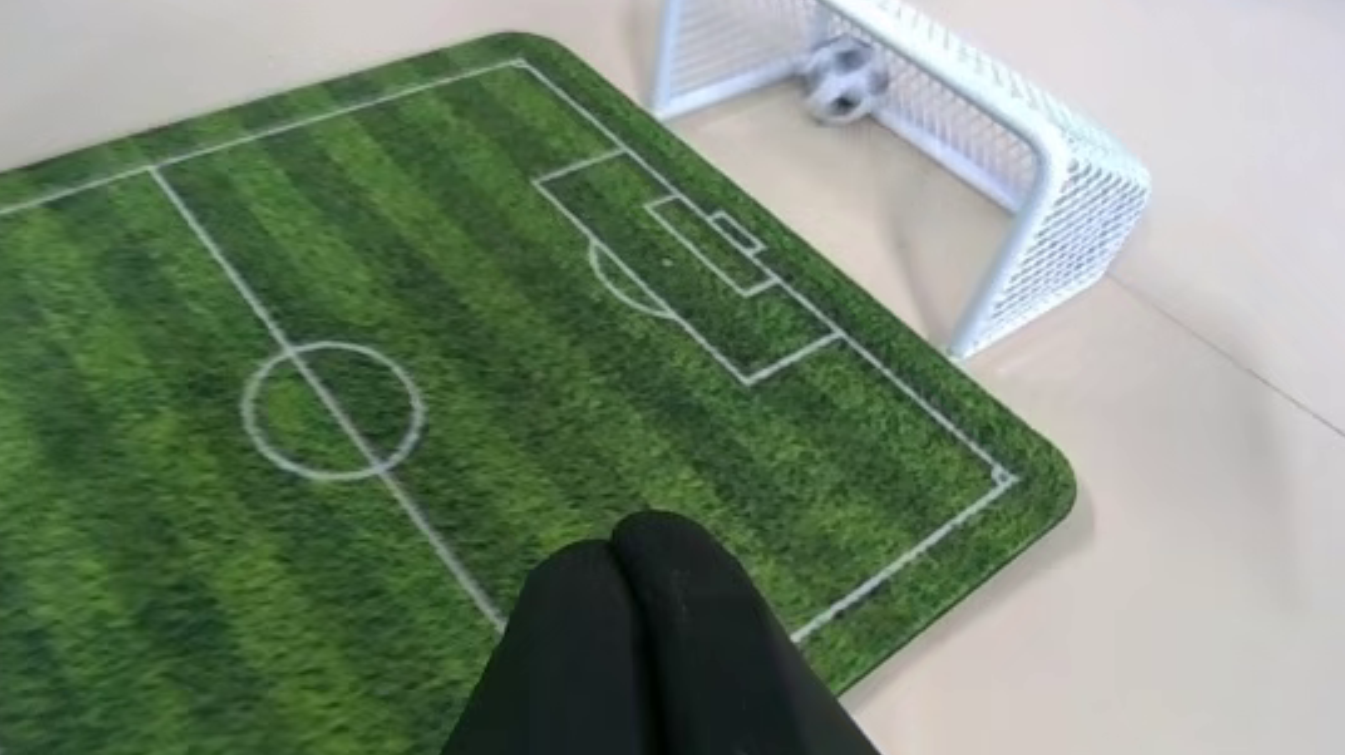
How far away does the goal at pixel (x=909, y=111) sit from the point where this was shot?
Around 287 mm.
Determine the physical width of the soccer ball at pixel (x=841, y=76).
Around 23 mm.
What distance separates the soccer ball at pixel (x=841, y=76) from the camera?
Around 276 mm.
